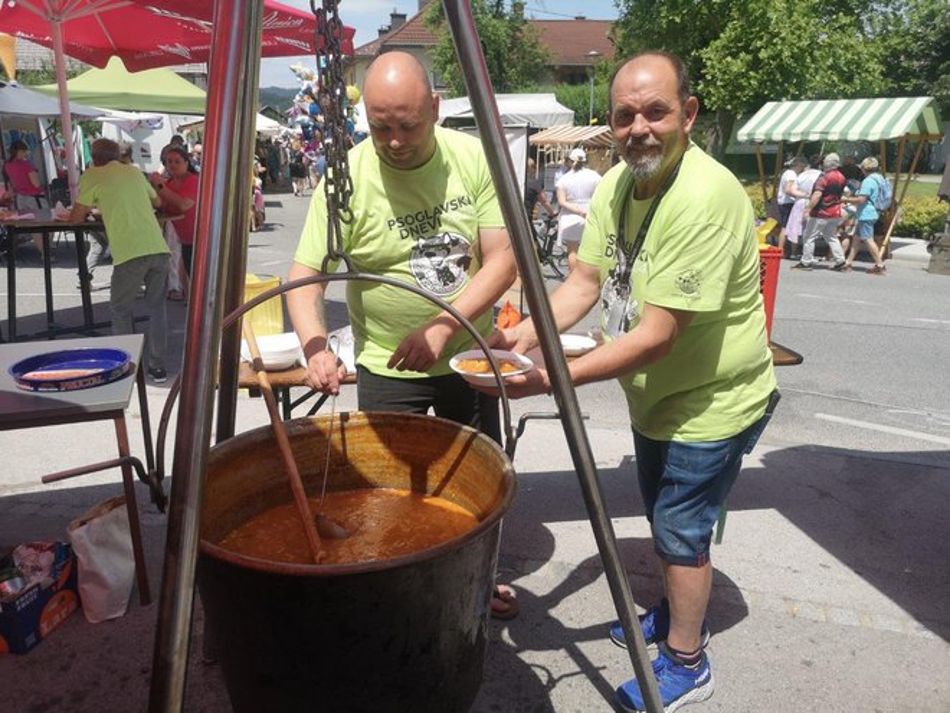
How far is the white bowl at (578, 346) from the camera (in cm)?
308.0
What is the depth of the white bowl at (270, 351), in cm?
357.2
